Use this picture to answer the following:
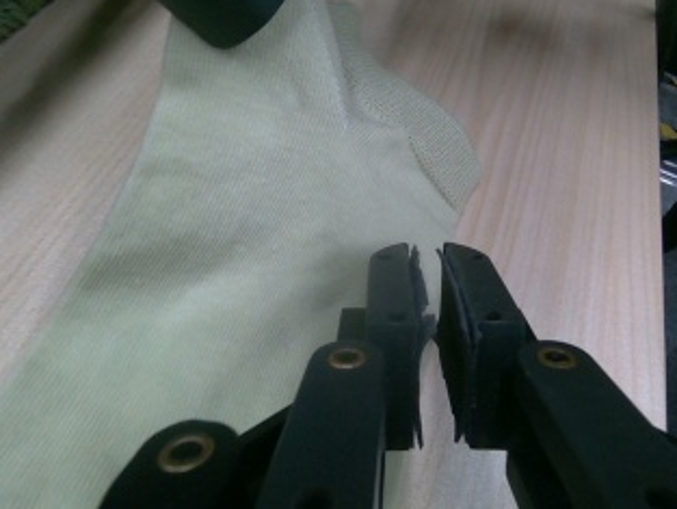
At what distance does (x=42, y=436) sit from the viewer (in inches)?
3.71

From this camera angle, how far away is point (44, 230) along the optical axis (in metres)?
0.113

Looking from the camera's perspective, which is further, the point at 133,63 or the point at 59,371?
the point at 133,63

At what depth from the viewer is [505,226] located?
0.444ft

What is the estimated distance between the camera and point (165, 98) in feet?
0.434

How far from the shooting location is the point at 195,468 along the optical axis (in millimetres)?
43

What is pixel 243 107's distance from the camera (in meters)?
0.129

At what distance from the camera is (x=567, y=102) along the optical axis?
166 mm

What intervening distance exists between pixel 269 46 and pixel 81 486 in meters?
0.114

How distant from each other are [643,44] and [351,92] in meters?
0.149

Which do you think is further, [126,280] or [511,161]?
[511,161]

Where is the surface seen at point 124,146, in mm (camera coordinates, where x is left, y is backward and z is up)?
(55, -126, 28)

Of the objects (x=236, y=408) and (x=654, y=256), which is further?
(x=654, y=256)

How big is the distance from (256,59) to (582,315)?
117 mm

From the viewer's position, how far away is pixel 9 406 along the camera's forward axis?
0.314 ft

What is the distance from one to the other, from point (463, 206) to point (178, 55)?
0.298 feet

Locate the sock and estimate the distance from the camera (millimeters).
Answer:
(247, 265), 103 millimeters

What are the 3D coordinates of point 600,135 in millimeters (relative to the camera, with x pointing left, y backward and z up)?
(-95, -162, 43)
